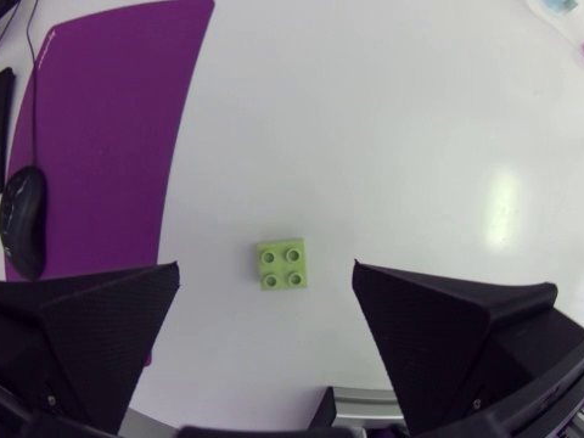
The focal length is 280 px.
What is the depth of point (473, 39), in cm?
17.5
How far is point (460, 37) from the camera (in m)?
0.18
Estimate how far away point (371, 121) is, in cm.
19.0
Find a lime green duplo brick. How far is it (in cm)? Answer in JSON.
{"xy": [280, 254], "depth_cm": 18.5}
